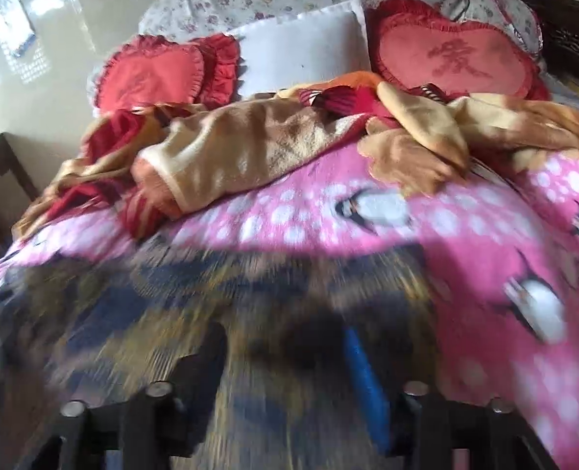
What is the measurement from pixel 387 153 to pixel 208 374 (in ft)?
0.712

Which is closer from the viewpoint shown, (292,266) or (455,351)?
(455,351)

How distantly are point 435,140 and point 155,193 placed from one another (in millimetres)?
236

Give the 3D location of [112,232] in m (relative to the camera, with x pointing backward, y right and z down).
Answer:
(-0.259, -0.172, -0.005)

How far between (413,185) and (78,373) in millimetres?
259

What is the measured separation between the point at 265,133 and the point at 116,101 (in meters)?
0.563

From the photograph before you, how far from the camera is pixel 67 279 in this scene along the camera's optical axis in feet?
0.661

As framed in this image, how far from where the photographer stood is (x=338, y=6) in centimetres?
52.9

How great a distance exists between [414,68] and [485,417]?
63.8cm

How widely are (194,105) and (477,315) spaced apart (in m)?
0.538

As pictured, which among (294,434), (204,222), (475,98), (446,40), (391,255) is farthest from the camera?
(446,40)

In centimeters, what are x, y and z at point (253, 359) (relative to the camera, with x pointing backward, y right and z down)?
(-12.7, -1.6, 5.6)

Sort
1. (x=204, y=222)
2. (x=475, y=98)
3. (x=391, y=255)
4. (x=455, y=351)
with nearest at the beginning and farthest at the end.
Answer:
(x=455, y=351) → (x=391, y=255) → (x=204, y=222) → (x=475, y=98)

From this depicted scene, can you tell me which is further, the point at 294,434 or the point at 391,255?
the point at 391,255

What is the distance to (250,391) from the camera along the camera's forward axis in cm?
11.6

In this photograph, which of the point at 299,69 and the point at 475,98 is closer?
the point at 475,98

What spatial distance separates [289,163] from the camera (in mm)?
260

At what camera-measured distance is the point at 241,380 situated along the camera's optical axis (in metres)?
0.120

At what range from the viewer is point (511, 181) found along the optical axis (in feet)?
0.882

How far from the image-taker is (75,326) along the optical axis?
16.8cm

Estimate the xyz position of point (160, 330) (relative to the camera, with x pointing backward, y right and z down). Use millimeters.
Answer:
(-150, -71, 52)

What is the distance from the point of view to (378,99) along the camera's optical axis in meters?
0.266

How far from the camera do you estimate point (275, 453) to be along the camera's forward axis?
0.095 meters
